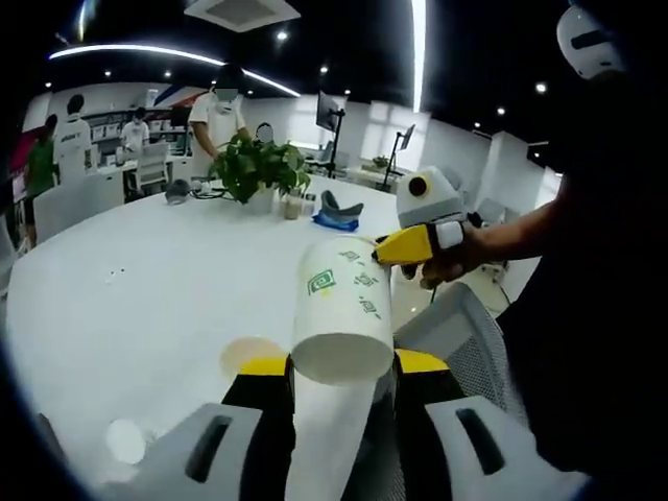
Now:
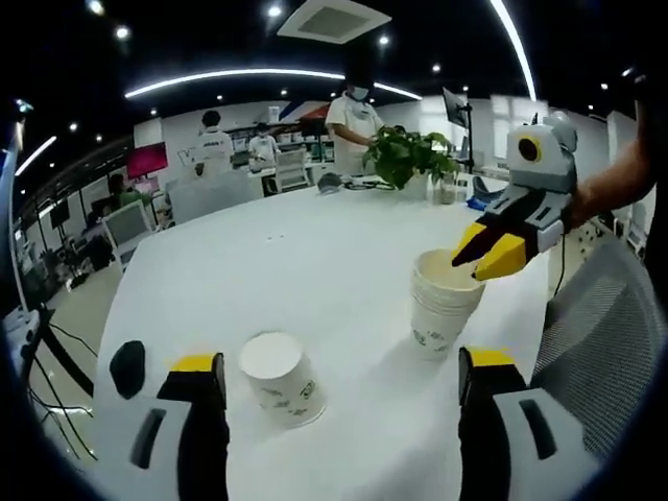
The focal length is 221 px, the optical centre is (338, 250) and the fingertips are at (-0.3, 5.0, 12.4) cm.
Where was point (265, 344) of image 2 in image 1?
[121, 435]
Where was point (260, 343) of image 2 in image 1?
[117, 432]
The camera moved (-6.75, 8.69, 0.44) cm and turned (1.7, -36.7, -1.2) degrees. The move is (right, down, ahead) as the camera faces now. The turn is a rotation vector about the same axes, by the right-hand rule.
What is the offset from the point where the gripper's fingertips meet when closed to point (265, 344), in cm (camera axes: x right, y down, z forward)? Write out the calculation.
Match in image 1: (121, 435)
Lens distortion: too large to triangulate
Depth by eye: about 16.1 cm
Right of the camera: about -6.0 cm
Down from the camera: about 7.7 cm
From the fingertips = (right, down, depth) - fingertips = (-6.0, 7.7, 16.1) - (-0.3, 5.0, 12.4) = (-5.7, 2.7, 3.7) cm
Would closing now pinch that exact spot? no
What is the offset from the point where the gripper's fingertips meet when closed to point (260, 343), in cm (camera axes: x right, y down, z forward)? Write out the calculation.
Match in image 1: (117, 432)
Lens distortion: too large to triangulate
Depth by eye: about 16.2 cm
Right of the camera: about -6.5 cm
Down from the camera: about 7.7 cm
From the fingertips = (right, down, depth) - fingertips = (-6.5, 7.7, 16.2) - (-0.3, 5.0, 12.4) = (-6.2, 2.7, 3.8) cm
Would closing now pinch that exact spot? no
